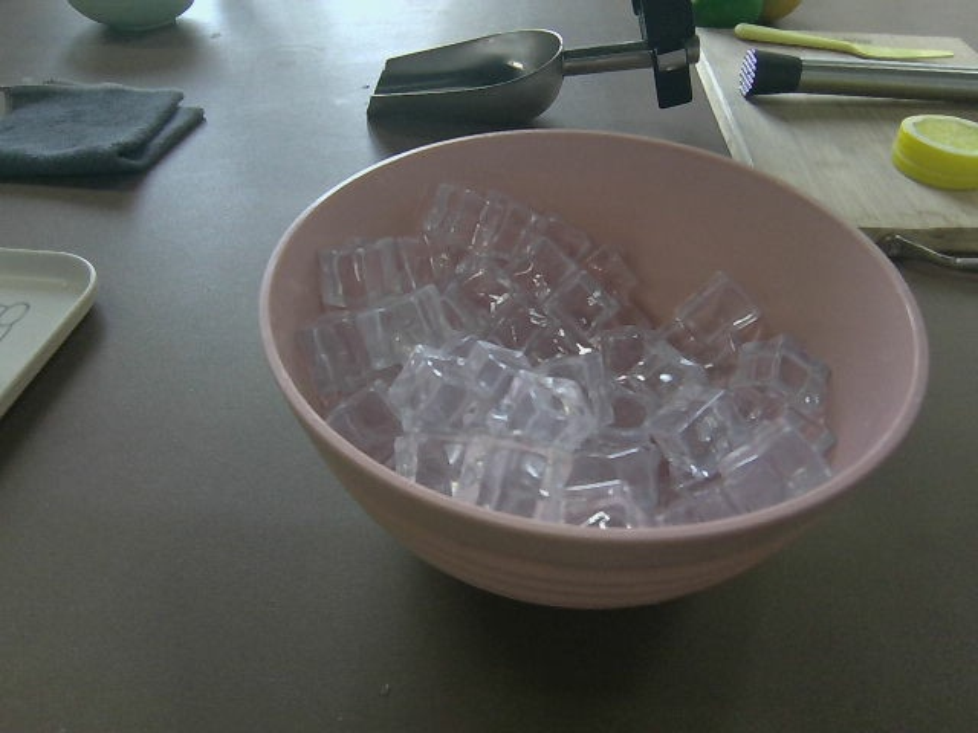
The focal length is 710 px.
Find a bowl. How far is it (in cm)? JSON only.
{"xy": [688, 213], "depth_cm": 29.1}
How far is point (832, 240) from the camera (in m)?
0.248
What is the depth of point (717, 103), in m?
0.531
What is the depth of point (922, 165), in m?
0.429
